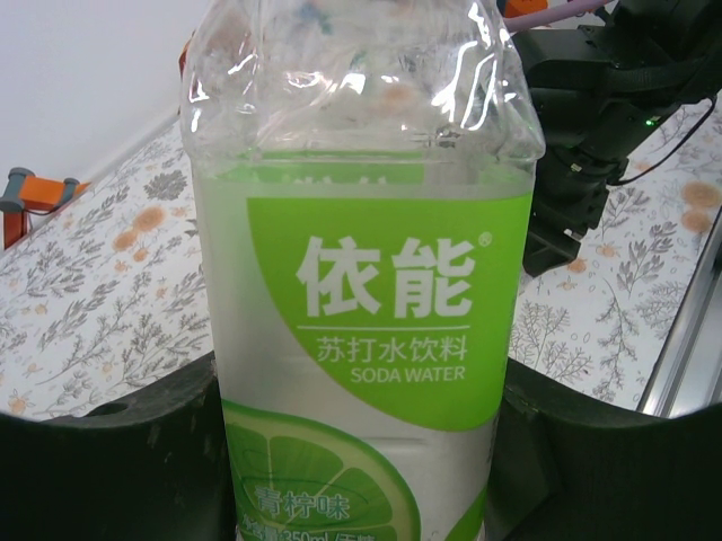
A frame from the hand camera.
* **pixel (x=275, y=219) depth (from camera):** 0.063 m
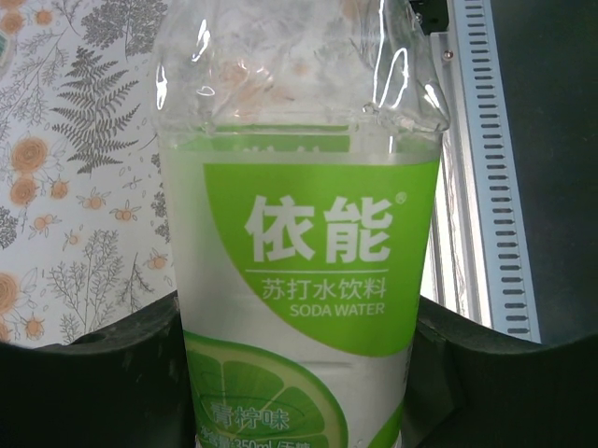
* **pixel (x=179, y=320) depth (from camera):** 0.088 m
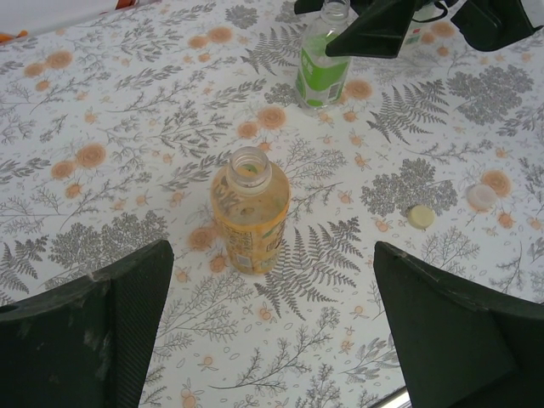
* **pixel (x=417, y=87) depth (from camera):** 0.522 m
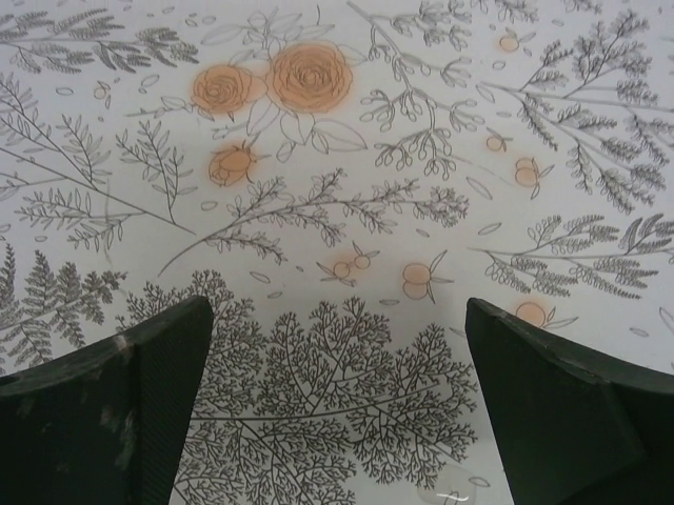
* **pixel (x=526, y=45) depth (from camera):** 0.196 m
